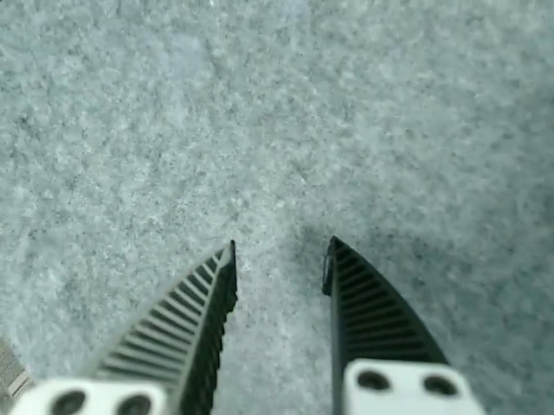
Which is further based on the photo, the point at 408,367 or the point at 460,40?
the point at 460,40

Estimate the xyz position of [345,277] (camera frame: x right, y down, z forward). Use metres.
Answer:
(0.019, 0.018, 0.103)

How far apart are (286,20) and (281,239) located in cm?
8.4

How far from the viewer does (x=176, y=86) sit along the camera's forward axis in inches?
6.45

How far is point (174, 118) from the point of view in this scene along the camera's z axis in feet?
0.537

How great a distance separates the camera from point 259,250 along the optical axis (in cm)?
15.1

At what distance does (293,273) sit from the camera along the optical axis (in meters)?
0.146

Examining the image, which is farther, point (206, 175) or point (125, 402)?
point (206, 175)

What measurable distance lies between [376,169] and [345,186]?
0.040 feet

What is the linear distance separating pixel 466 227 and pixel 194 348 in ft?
0.315

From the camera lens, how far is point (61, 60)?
0.182 metres

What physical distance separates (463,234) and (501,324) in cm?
3.1

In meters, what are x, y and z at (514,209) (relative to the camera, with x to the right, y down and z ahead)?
(0.077, 0.001, 0.126)

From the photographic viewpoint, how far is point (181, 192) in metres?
0.161

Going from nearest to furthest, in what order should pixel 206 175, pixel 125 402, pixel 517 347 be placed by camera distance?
pixel 125 402, pixel 517 347, pixel 206 175

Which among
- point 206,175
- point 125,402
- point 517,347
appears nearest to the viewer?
point 125,402

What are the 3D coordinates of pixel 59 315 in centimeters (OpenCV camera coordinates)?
(-9.7, 4.8, 17.6)

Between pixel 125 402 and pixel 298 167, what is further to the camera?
pixel 298 167

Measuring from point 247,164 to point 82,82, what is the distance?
0.293ft

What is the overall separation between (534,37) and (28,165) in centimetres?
21.1

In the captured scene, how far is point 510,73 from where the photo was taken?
0.419ft

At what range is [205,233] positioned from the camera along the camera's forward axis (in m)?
0.158

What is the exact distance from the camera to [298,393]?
0.144 metres
